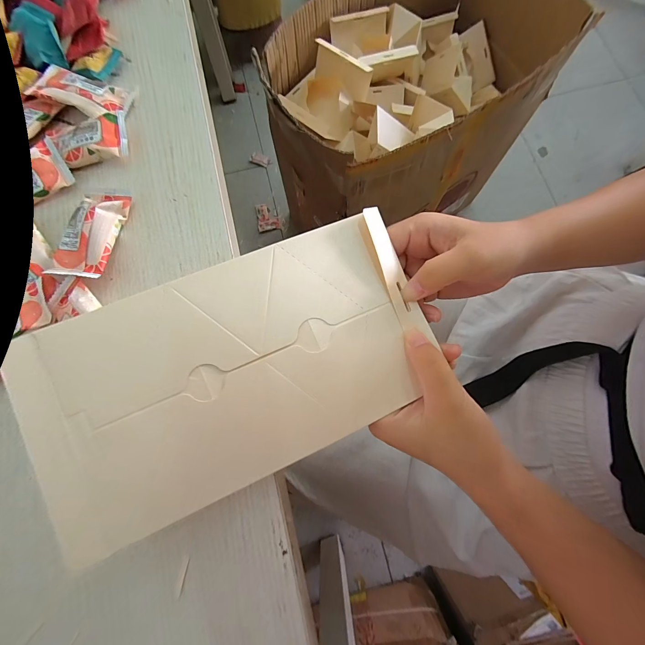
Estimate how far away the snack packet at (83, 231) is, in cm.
22.2
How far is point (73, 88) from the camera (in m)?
0.25
